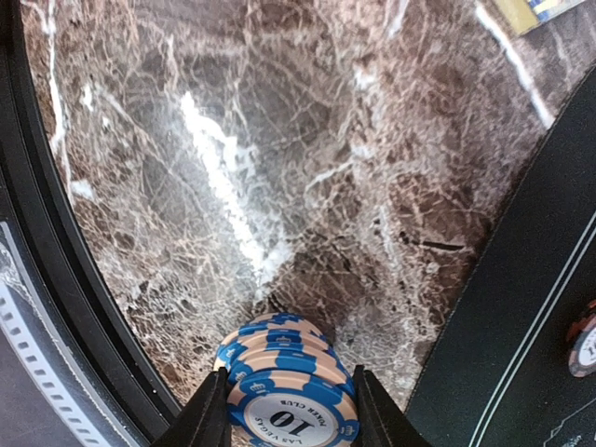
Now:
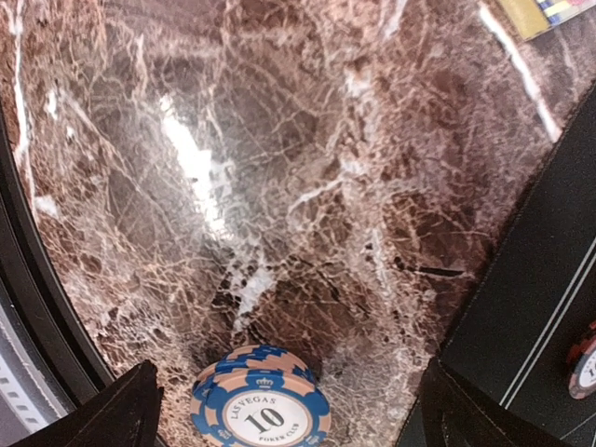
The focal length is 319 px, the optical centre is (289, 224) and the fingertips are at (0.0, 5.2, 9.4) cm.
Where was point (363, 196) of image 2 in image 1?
[371, 177]
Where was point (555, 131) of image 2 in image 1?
[548, 119]
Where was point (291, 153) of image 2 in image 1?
[307, 138]
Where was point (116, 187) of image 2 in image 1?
[150, 171]
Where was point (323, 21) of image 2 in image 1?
[334, 23]
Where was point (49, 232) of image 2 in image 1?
[85, 213]
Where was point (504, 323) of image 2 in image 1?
[503, 297]
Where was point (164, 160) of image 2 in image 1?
[194, 146]
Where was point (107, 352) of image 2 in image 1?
[136, 324]
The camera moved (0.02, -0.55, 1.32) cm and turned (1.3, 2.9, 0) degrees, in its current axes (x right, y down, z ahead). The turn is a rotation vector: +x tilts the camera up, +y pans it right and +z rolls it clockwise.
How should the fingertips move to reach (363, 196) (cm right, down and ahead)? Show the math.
In image 1: (371, 177)
Lens distortion: too large to triangulate
Estimated depth: about 9.6 cm
Right of the camera = (x - centre x) * depth / focal length = (363 - 289) * 9.6 / 319 = 2.2 cm
Down from the camera = (y - centre y) * depth / focal length = (196 - 224) * 9.6 / 319 = -0.8 cm
Offset = (right, down, depth) - fingertips = (2.2, -0.8, 9.6) - (0.0, 5.2, 9.4) = (2.2, -6.0, 0.2) cm
If I closed now, would that point be between the fingertips? no
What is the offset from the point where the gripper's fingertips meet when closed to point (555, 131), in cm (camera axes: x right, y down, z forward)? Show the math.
In image 1: (548, 119)
Lens distortion: noticeable, but triangulation still works here
With the camera's turn undone = (548, 119) rotated by (-1.3, -2.9, 0) degrees = (521, 131)
Parallax in x = 521 - 555 = -34 px
Pixels from centre = 521 - 289 = 232 px
Depth = (focal length * move right - pixels from centre * move ahead) / parallax = (319 * 0.02 - 232 * 1.32) / (-34) = (6.38 - 306.24) / (-34) = -299.86 / (-34) = 8.8 cm
Right of the camera: about 10.1 cm
Down from the camera: about -3.5 cm
Offset = (right, down, depth) - fingertips = (10.1, -3.5, 8.8) - (0.0, 5.2, 9.4) = (10.1, -8.7, -0.6) cm
If I closed now, would that point be between the fingertips? no
